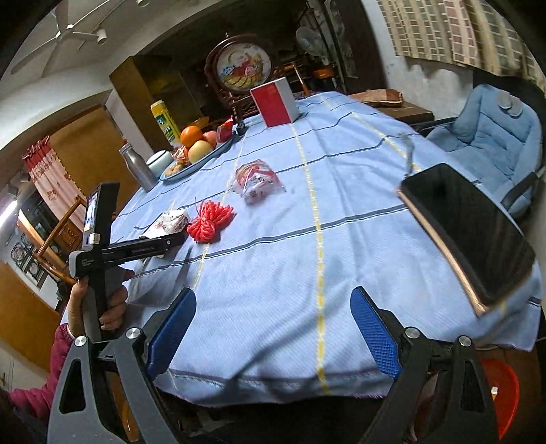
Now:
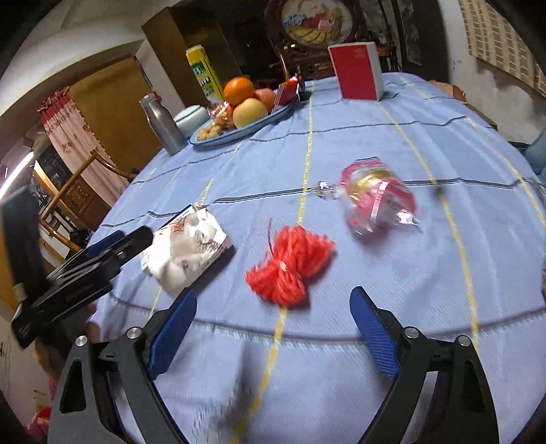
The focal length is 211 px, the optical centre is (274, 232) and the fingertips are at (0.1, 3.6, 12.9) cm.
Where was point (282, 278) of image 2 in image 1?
[202, 223]
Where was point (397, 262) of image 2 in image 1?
[268, 208]
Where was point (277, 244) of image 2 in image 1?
[201, 210]
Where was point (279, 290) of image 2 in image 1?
[202, 230]
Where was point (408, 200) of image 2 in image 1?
[269, 175]
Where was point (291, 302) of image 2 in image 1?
[208, 235]
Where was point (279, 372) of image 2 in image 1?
[203, 272]
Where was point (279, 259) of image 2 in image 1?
[201, 216]
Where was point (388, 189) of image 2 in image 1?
[254, 172]
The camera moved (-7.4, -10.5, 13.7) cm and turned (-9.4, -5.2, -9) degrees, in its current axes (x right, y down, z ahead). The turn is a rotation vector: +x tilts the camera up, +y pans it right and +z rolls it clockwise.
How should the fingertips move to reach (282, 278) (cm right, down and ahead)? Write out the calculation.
Same point in image 1: (202, 223)
Lens distortion: small
Without the rotation = (202, 223) rotated by (9.4, 5.2, 9) degrees = (226, 179)
Parallax in y = 179 − 278 = -99 px
Pixels from centre = 179 − 232 = -53 px
Depth = (focal length × move down − pixels from centre × move ahead) ÷ parallax = (211 × (-10.5) − (-53) × 13.7) ÷ (-99) = (-2215.5 − (-726.1)) ÷ (-99) = -1489.4 ÷ (-99) = 15.0 cm
Right of the camera = (x − centre x) × depth ÷ focal length = (282 − 274) × 15.0 ÷ 211 = 0.6 cm
Down from the camera = (y − centre y) × depth ÷ focal length = (278 − 232) × 15.0 ÷ 211 = 3.3 cm
Offset = (right, down, depth) − fingertips = (0.6, 3.3, 15.0) − (0.1, 3.6, 12.9) = (0.5, -0.3, 2.1) cm
Between the fingers? no
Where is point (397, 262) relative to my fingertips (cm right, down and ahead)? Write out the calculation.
Same point in image 1: (268, 208)
Lens distortion: too large to triangulate
Estimated depth ≈ 14.9 cm
Right of the camera ≈ 10.0 cm
Down from the camera ≈ 2.4 cm
Offset = (right, down, depth) − fingertips = (10.0, 2.4, 14.9) − (0.1, 3.6, 12.9) = (9.9, -1.2, 2.0) cm
Between the fingers? no
